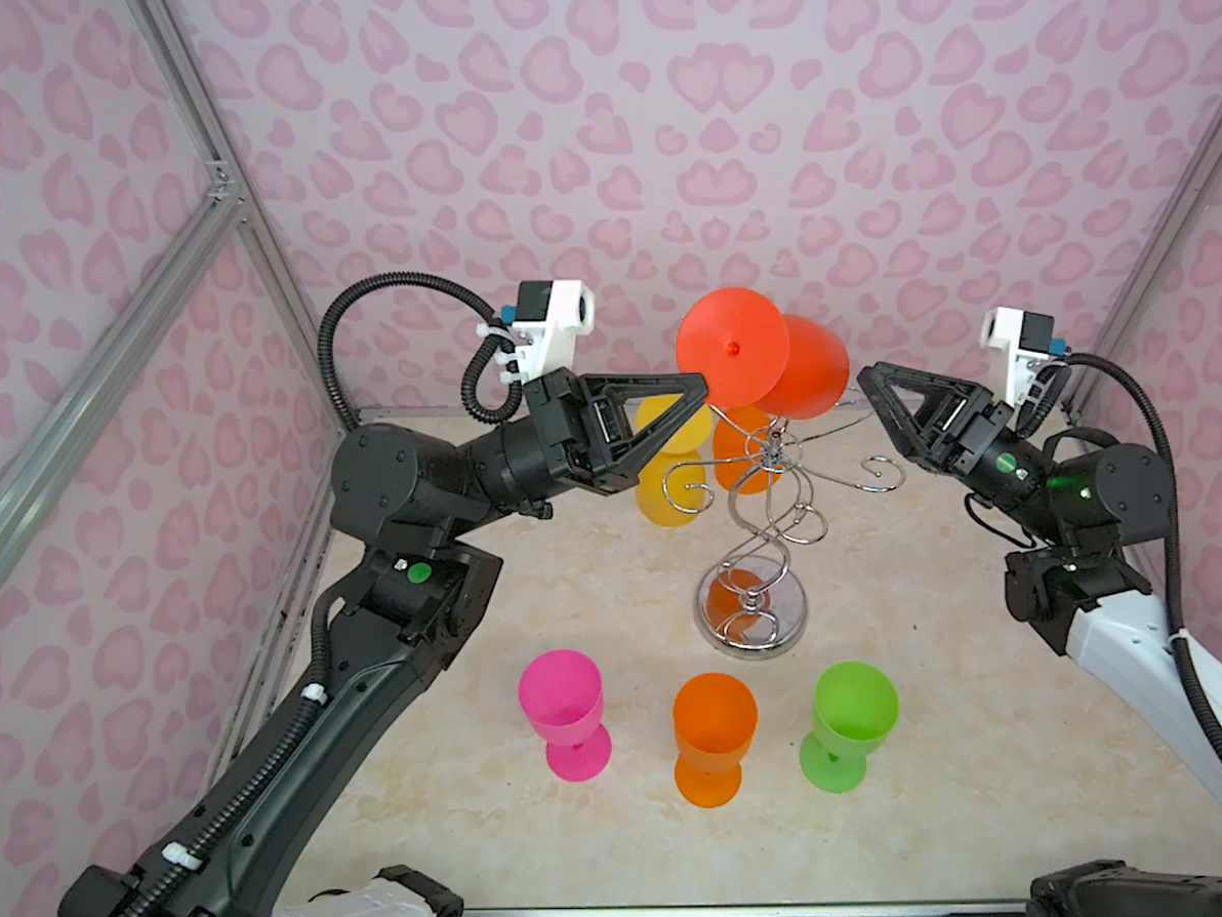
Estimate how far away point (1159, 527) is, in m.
0.522
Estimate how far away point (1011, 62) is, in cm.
87.3
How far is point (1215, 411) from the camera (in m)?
0.974
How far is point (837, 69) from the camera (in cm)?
87.9
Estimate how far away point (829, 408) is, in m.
0.620
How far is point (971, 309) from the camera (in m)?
1.131
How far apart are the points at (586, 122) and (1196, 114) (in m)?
0.729
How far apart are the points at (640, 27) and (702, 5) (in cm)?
7.1
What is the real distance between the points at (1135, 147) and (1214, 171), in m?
0.096
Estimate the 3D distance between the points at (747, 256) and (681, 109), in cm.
22.1
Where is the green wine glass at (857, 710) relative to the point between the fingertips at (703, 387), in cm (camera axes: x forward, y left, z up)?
31.5, -17.5, -30.4
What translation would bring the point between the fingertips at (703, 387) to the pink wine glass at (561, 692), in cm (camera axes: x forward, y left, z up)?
30.0, 13.5, -28.2
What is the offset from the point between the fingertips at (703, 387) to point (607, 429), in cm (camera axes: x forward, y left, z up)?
-0.2, 6.2, -2.7
